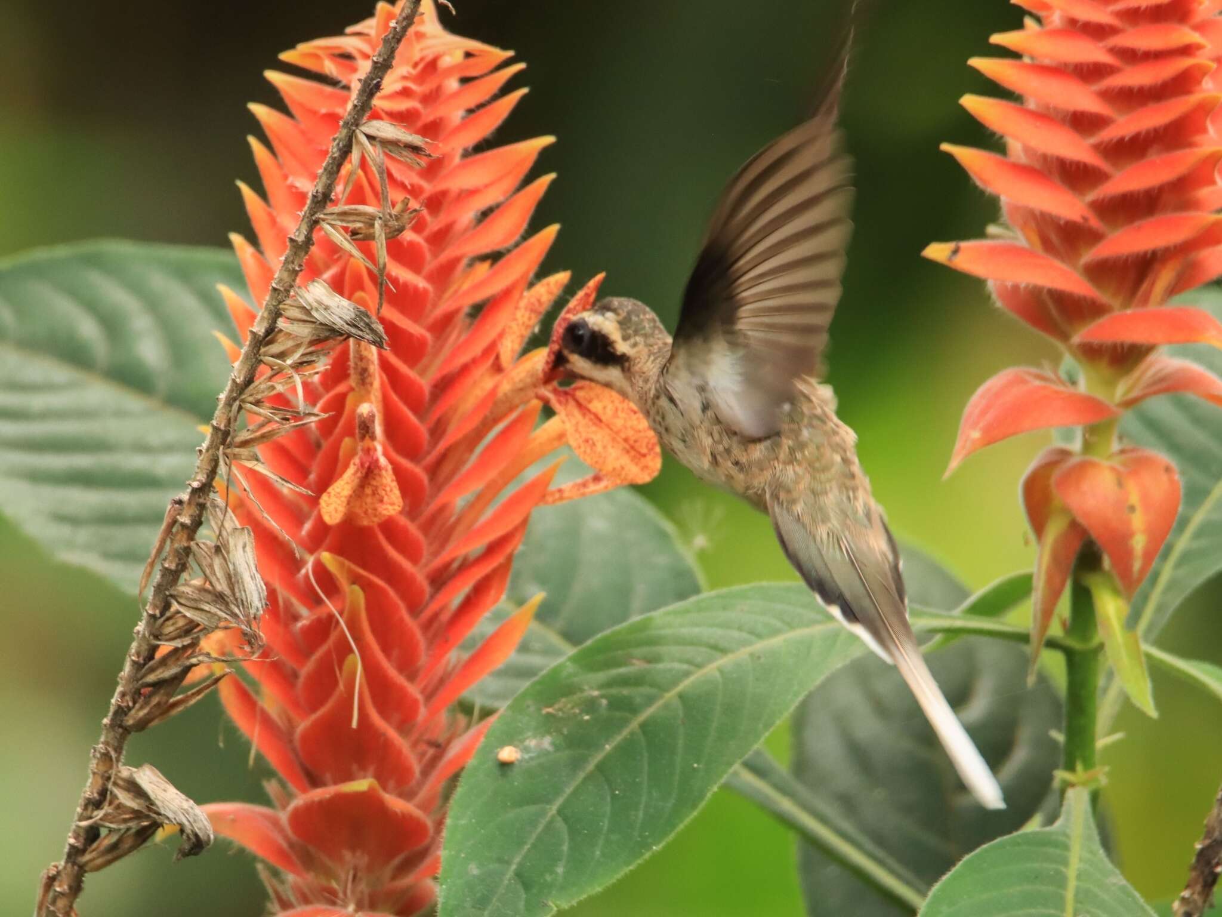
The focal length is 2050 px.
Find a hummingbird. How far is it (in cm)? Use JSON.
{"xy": [776, 396], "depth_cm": 42.5}
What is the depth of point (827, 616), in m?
0.41
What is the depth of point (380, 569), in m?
0.35
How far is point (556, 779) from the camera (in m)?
0.37
